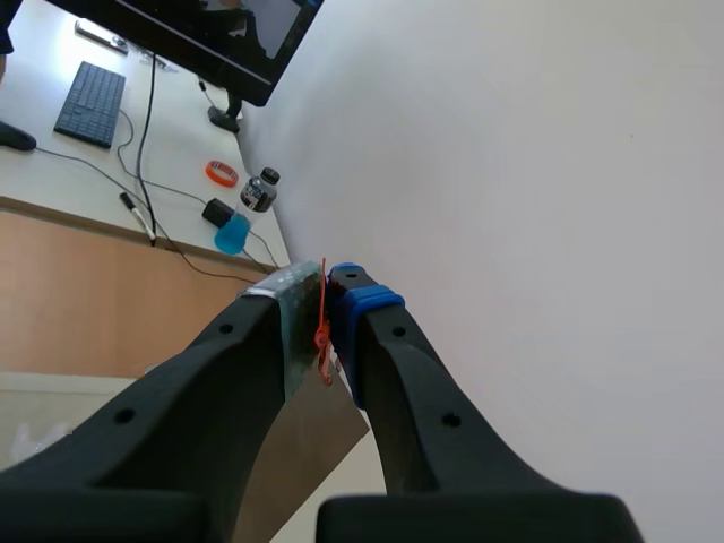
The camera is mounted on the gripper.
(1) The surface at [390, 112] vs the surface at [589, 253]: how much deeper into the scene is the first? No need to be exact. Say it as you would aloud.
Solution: Thirty-eight centimetres.
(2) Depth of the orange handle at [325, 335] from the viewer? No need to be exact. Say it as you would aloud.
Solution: Twelve centimetres.
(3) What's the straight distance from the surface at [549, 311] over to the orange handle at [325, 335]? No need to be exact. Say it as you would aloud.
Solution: Fifty-eight centimetres.
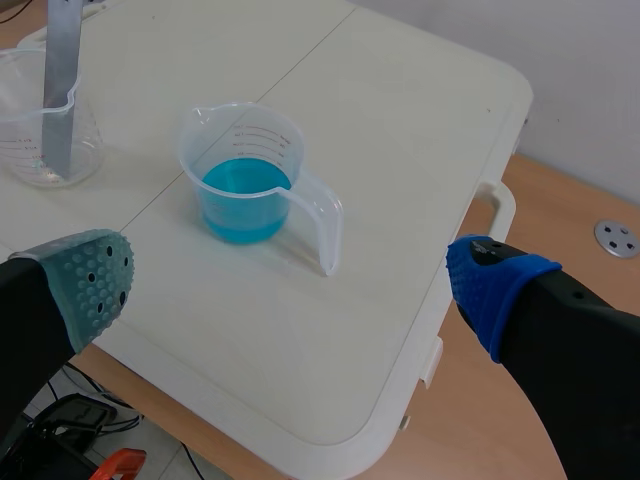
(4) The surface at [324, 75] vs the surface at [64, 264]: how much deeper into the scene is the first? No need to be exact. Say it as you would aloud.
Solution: Thirty-eight centimetres.
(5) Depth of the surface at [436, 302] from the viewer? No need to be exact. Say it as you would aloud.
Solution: Thirty-two centimetres.
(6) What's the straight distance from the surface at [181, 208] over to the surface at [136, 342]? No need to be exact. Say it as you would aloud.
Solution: Twelve centimetres.
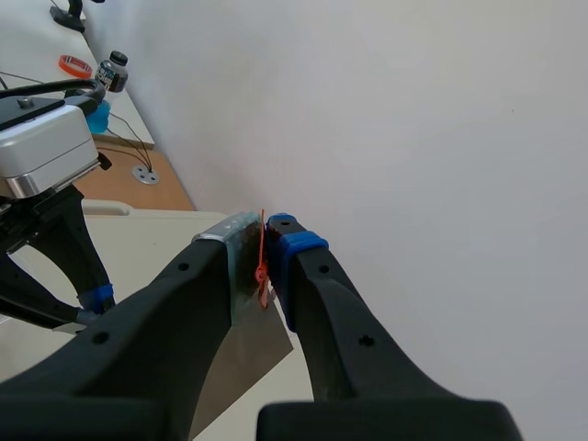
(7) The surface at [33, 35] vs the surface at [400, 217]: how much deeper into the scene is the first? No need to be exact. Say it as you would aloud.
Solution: Forty-six centimetres.
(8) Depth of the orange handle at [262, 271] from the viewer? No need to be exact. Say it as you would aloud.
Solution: Twelve centimetres.
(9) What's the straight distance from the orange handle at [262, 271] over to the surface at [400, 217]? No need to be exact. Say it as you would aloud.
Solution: Fifty-six centimetres.
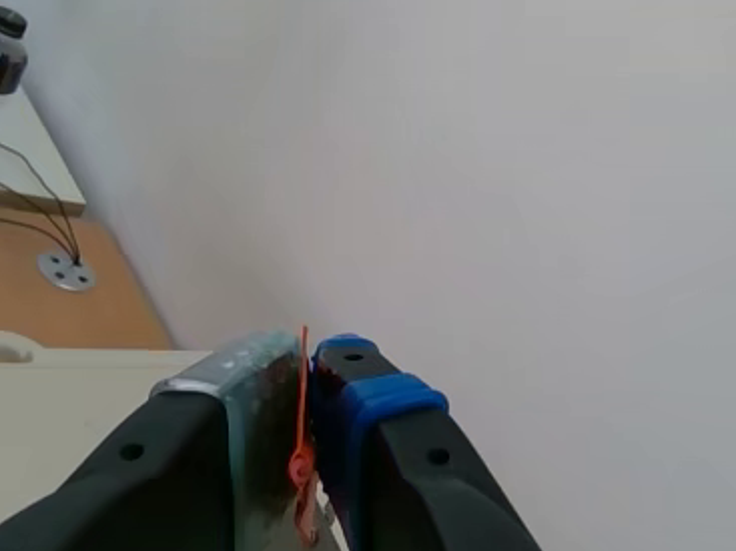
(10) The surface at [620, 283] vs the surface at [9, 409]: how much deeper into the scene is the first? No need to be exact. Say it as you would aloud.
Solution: Fourteen centimetres.
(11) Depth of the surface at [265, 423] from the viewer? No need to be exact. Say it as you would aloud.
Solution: Eleven centimetres.
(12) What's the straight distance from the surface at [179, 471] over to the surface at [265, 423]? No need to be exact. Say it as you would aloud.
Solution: Three centimetres.
